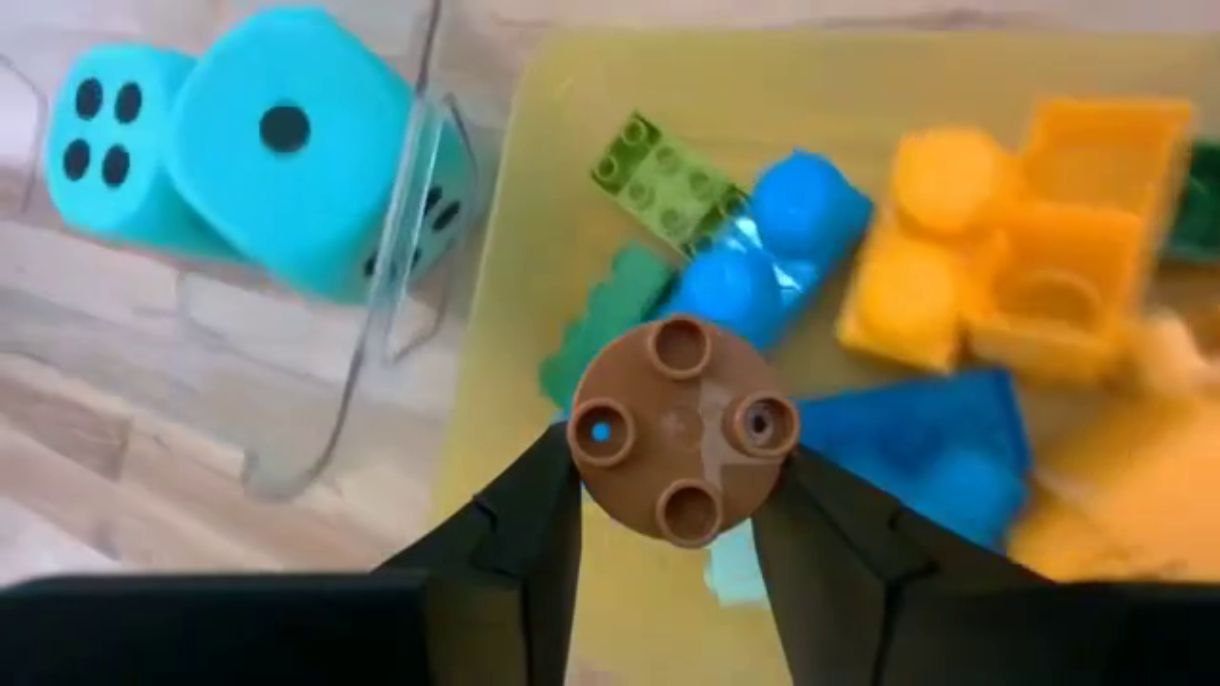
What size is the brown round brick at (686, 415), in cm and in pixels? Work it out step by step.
Actual size ≈ 3.2 cm
Edges: (630, 528), (728, 332)
Size in pixels = √((728 - 630)² + (528 - 332)²) = 219 px
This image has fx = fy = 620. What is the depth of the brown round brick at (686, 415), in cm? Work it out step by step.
Distance from the camera = focal length × actual size / size in pixels = 620 × 3.2 / 219 = 9.1 cm
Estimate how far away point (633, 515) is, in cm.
8.8
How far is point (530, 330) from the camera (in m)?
0.226
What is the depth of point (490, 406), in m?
0.213
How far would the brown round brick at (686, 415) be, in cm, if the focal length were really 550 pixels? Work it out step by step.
Distance from the camera = focal length × actual size / size in pixels = 550 × 3.2 / 219 = 8.0 cm
